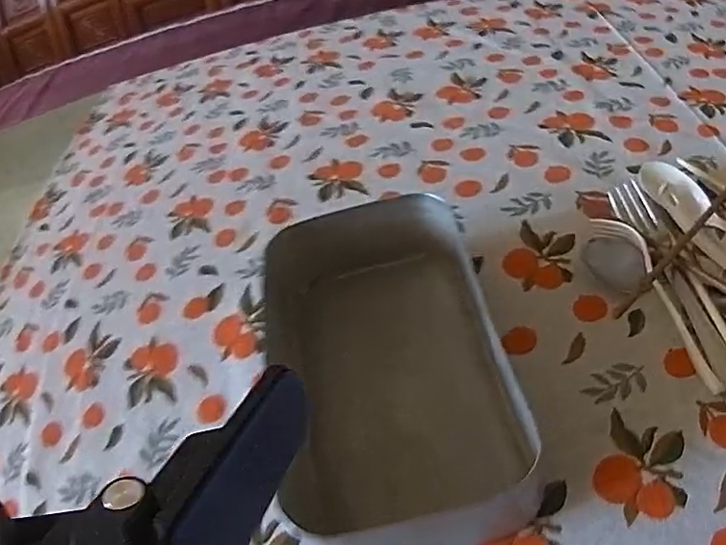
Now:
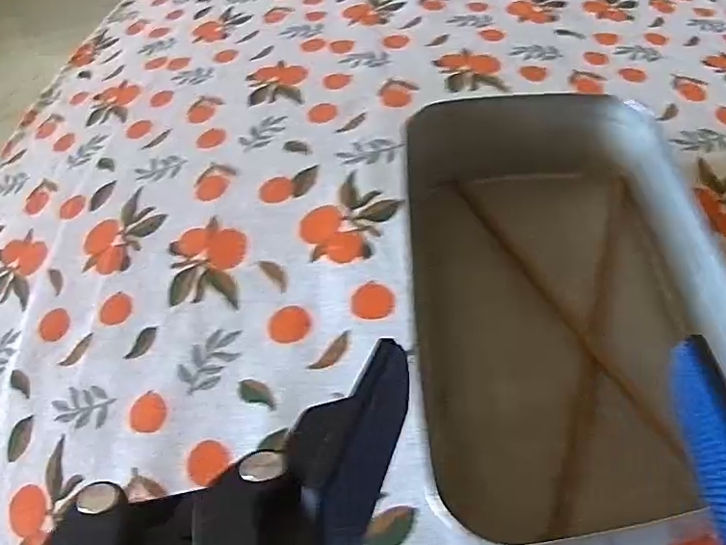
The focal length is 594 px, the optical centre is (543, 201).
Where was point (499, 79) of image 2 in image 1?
[360, 182]
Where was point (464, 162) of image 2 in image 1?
[323, 265]
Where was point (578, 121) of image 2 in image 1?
[402, 217]
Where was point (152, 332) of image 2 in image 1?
[120, 429]
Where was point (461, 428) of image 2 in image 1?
[329, 468]
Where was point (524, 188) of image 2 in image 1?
[374, 276]
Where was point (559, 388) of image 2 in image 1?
[397, 431]
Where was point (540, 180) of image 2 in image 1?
[386, 267]
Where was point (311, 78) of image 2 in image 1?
[216, 208]
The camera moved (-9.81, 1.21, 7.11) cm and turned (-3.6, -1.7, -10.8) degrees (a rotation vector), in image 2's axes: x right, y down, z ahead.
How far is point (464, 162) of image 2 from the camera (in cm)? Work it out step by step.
In image 1: (323, 265)
Lens distortion: too large to triangulate
Estimated depth ≈ 31.3 cm
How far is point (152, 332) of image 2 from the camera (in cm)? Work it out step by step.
In image 1: (120, 429)
Lens distortion: too large to triangulate
Estimated depth ≈ 23.6 cm
